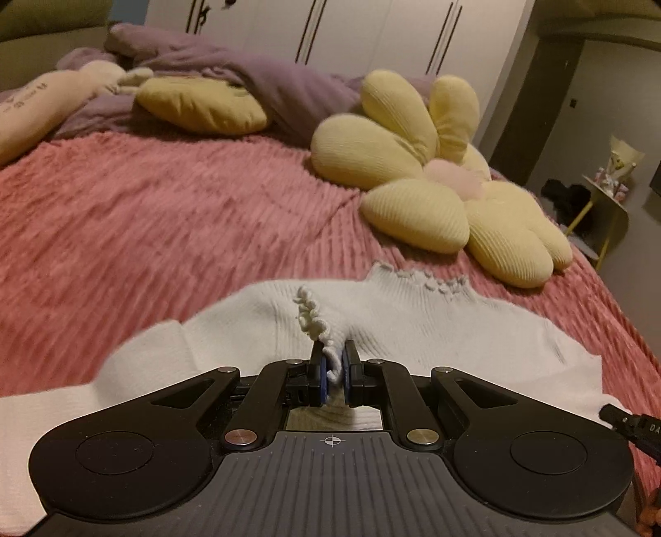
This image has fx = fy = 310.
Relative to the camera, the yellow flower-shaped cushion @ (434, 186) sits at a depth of 0.416 m.
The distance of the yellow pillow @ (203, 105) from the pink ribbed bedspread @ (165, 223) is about 0.312 m.
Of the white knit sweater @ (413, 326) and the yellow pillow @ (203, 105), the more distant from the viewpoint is the yellow pillow.
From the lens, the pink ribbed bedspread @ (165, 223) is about 0.294 m away.
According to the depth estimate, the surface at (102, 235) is 0.255 m from the camera.
